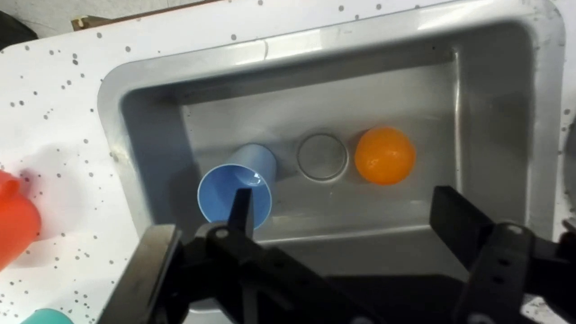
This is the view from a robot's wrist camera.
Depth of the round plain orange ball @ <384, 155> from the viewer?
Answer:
21.5 centimeters
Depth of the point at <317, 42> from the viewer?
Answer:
16.6 centimeters
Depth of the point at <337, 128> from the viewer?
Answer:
25.3 centimeters
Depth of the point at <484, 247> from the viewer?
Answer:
9.9 centimeters
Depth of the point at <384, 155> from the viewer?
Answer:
21.5 centimeters
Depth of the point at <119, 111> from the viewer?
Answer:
19.7 centimeters
